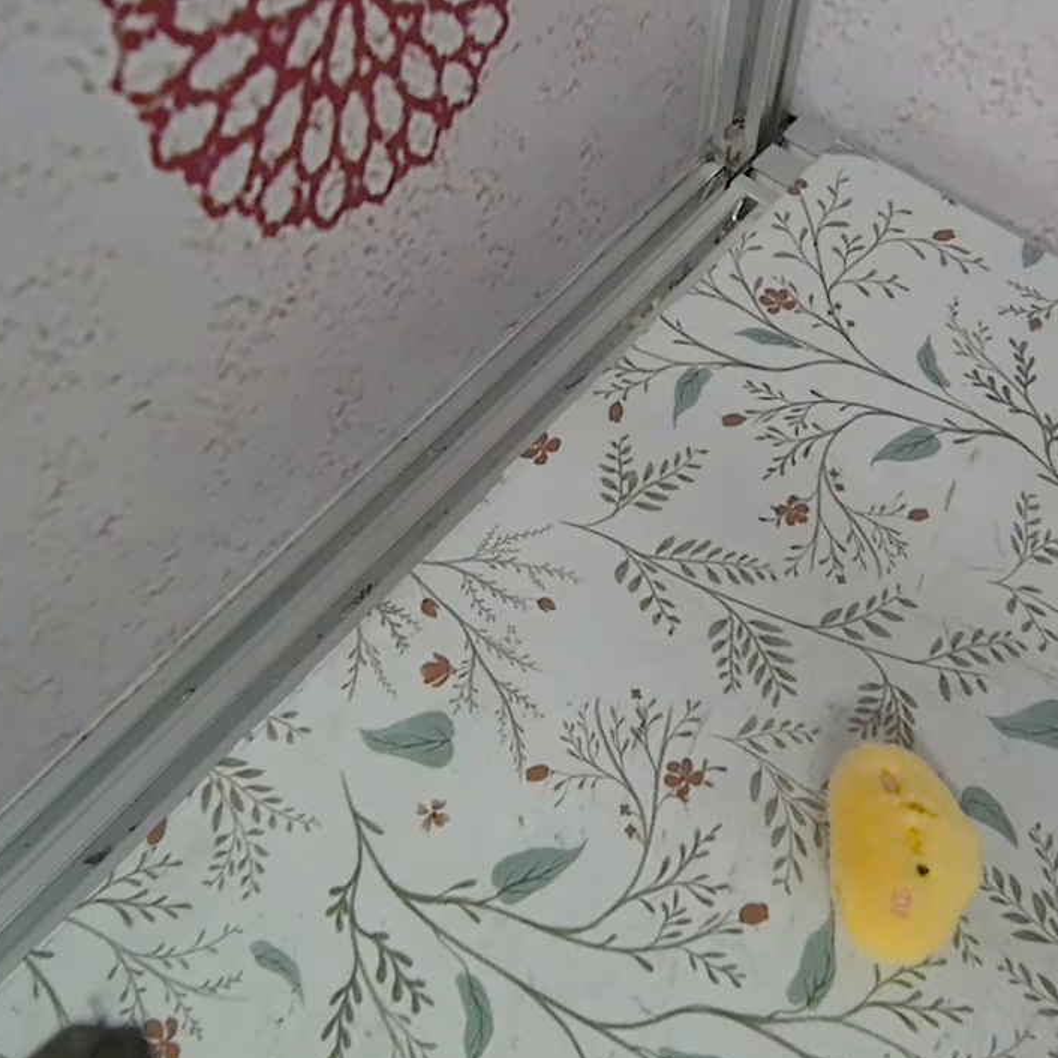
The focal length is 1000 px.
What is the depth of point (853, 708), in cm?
36.4
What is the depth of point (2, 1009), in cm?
30.6
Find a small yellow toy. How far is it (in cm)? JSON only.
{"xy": [902, 841], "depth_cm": 31.4}
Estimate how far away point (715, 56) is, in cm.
53.3
